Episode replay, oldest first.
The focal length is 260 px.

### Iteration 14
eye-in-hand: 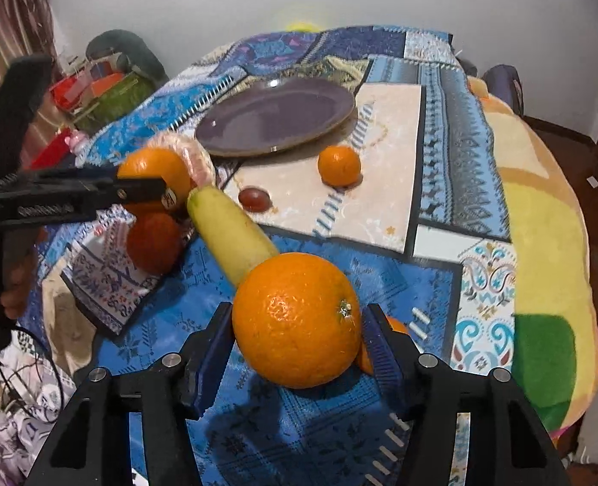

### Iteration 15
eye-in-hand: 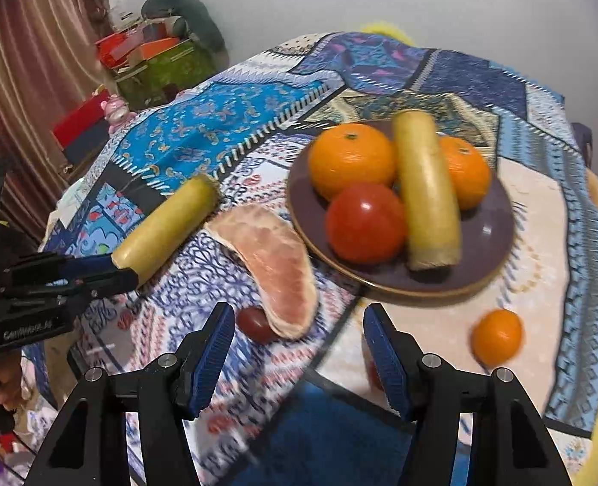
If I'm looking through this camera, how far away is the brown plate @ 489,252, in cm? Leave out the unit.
15.3
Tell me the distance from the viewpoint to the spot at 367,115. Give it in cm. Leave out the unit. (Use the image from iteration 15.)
29.5
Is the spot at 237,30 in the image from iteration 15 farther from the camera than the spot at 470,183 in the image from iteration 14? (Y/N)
Y
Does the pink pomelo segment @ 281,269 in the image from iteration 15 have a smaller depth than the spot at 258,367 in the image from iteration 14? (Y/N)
N
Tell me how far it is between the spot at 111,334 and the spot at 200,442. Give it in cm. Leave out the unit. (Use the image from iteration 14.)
10.4
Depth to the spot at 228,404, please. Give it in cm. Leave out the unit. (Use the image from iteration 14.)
12.8
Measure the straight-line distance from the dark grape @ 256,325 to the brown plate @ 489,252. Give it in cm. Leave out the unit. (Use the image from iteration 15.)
16.6
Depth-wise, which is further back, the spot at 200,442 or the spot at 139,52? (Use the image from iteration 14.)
spot at 139,52
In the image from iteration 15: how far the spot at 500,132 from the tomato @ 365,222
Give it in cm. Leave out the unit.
30.1
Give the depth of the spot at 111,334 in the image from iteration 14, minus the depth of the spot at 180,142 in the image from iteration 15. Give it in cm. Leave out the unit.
-12.1
